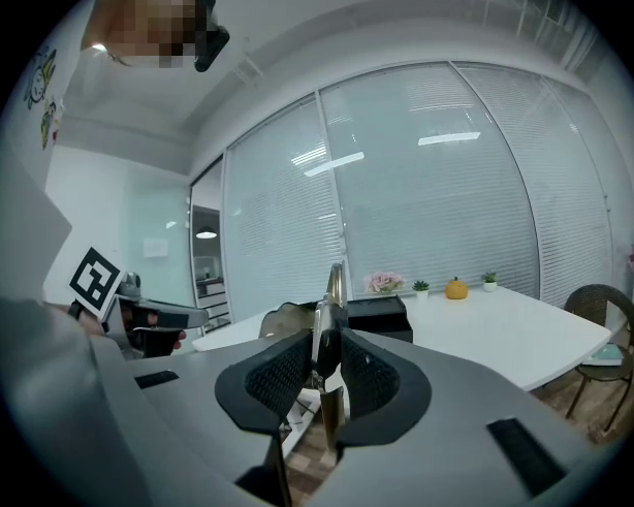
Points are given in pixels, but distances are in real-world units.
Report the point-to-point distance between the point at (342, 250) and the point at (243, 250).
82.5 cm
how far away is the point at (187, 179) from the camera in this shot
177.3 cm
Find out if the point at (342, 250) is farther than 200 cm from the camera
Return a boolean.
False
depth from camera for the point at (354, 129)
79.2 cm
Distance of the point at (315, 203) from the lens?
90.4 cm
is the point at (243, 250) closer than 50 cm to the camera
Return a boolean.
False
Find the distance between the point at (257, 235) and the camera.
112.3 cm
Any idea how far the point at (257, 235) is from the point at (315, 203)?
51.2 cm
